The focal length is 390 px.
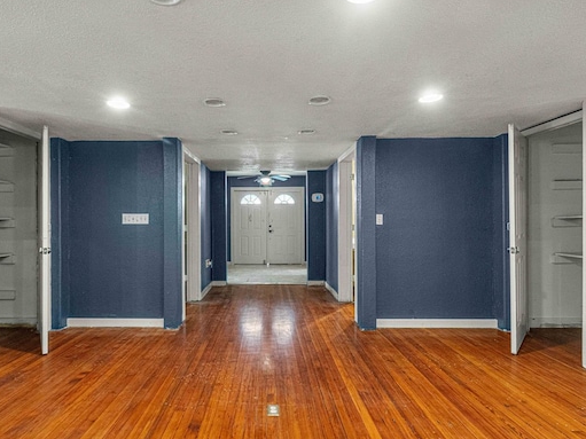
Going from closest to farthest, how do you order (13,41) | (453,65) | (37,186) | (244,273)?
(13,41) < (453,65) < (37,186) < (244,273)

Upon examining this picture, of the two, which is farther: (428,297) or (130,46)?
(428,297)

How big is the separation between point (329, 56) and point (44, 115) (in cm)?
279

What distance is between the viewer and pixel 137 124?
4.01 metres

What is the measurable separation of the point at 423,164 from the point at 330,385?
3097 millimetres

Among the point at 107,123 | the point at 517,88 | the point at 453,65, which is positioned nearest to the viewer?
the point at 453,65

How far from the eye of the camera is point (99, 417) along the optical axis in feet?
8.07

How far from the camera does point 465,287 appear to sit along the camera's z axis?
16.4 feet

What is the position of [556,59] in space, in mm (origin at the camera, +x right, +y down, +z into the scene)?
(1608, -982, 2555)

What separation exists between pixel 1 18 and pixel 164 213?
10.1 ft

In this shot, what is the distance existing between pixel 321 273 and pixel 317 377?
4.83 metres

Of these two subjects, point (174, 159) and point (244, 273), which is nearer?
point (174, 159)

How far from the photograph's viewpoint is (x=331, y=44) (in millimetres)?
2228

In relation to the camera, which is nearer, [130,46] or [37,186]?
[130,46]

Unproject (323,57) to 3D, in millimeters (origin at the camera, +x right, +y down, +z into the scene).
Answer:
(181, -971, 2406)

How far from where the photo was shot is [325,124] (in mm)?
4098

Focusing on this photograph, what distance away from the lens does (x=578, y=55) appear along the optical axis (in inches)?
99.4

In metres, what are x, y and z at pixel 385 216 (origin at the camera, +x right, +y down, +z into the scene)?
(1.14, -0.04, 5.00)

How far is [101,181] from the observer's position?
482 cm

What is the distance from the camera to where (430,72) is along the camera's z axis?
2.72 meters

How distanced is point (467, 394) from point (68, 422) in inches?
108

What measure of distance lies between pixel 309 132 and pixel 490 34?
7.95 feet

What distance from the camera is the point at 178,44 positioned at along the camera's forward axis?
2.17m
